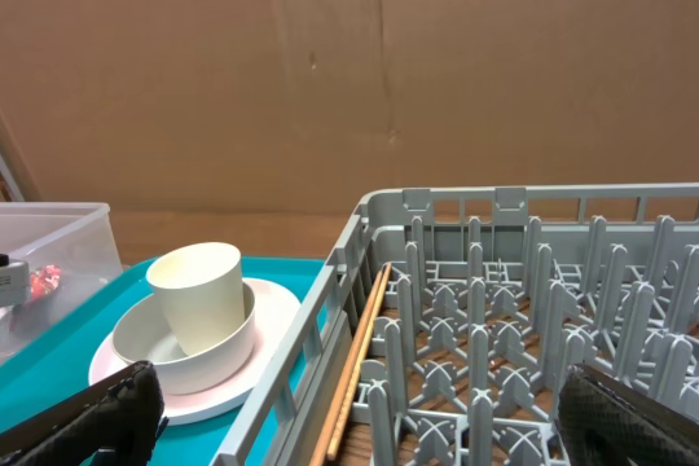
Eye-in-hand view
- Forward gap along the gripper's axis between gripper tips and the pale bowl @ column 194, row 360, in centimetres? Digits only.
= 17.3
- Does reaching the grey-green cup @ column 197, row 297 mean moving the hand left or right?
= left
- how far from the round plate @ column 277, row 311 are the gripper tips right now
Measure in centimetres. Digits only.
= 31.9
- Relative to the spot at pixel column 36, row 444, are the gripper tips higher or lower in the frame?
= higher
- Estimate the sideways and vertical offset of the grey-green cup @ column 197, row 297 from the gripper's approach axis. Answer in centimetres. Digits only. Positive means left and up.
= +12.8, -11.2
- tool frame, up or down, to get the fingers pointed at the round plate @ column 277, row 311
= down
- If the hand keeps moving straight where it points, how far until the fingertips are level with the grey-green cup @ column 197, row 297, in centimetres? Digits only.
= 20.5
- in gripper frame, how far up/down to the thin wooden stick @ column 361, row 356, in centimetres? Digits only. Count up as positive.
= -16.0
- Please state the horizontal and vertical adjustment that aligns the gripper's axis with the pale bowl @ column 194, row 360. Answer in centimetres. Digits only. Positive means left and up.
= +12.4, -14.8
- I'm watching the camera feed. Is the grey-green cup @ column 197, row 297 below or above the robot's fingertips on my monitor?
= above
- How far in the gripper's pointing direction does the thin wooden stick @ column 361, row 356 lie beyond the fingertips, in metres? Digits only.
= 0.193
